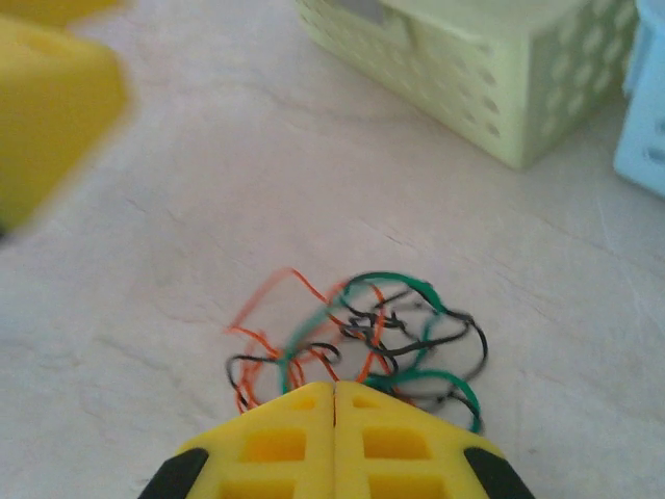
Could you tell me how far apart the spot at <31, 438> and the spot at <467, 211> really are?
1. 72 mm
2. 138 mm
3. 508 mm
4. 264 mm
4.
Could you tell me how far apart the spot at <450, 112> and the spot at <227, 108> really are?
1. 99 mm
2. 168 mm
2.
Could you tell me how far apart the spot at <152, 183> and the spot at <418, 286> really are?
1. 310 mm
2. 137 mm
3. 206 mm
3.
